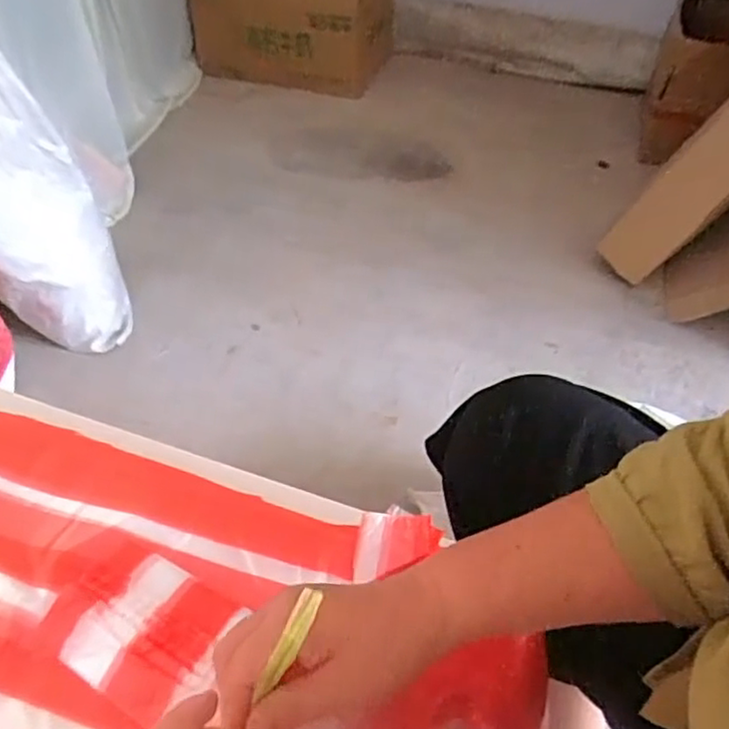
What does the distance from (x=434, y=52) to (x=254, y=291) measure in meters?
1.30

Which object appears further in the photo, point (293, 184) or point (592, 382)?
point (293, 184)

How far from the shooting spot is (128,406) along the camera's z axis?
1.22 meters

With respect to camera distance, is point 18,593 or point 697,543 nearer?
point 697,543

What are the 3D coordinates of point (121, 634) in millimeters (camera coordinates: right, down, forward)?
(-152, 170, 394)

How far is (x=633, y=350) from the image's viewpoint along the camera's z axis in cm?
134.8

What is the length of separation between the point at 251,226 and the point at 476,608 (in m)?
1.48

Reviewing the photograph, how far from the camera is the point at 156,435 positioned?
3.899ft

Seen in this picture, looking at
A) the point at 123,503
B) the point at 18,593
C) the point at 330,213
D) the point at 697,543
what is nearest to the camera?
the point at 697,543

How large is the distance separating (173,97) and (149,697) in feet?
6.58

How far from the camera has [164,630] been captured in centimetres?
39.9

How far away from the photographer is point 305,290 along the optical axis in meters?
1.48

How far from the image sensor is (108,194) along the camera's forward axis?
1659 millimetres

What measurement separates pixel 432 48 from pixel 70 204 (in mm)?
1525

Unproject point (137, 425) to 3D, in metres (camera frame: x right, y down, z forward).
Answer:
(-0.409, 0.118, 1.189)

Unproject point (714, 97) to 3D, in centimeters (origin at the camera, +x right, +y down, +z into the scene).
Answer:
(92.8, -68.6, 190.2)

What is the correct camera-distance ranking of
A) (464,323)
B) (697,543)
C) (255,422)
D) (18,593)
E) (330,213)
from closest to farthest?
(697,543) → (18,593) → (255,422) → (464,323) → (330,213)

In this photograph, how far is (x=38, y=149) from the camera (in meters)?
1.16

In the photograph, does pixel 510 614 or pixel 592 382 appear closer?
pixel 510 614

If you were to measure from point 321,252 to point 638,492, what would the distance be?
1334mm

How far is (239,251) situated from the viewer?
161.2 cm

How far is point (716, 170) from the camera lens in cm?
137.7

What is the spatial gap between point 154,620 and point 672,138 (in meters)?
2.00
